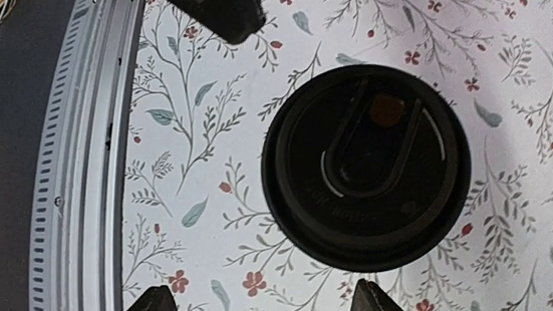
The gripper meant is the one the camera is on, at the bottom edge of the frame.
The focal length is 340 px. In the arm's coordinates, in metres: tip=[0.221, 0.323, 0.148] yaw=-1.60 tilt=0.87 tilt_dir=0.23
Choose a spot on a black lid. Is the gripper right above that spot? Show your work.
Black lid: pixel (367, 165)
Spot straight below the gripper: (321, 276)
Gap right in the picture ≈ 0.036 m
Gap up in the picture ≈ 0.045 m
Picture right, in the arm's axes = (cos(yaw), sin(yaw)) = (cos(-1.60), sin(-1.60)) = (-0.029, -1.000)
Picture up, in the arm's axes = (-sin(yaw), cos(yaw)) = (1.000, -0.029)
Move = gap right × picture right + gap up × picture up = 0.036 × (-0.029, -1.000) + 0.045 × (1.000, -0.029) = (0.044, -0.037) m
Goal = tip + move = (0.221, 0.323) + (0.044, -0.037) = (0.265, 0.286) m
Distance to move = √(0.044² + (-0.037)²) = 0.057 m
Lined up (within 0.02 m)? 0.057 ≥ 0.02, so no
